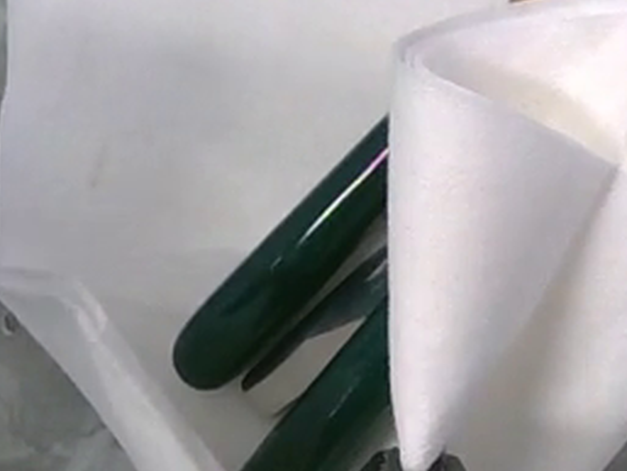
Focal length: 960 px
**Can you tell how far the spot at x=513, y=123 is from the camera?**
132 mm

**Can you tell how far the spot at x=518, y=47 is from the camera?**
140 mm

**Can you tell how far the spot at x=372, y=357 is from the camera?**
163 mm

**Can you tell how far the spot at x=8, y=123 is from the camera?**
228 mm

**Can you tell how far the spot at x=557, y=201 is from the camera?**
134 mm

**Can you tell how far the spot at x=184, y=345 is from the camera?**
180 mm

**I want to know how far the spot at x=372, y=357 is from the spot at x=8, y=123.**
110 mm

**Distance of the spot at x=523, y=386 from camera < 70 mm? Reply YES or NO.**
NO

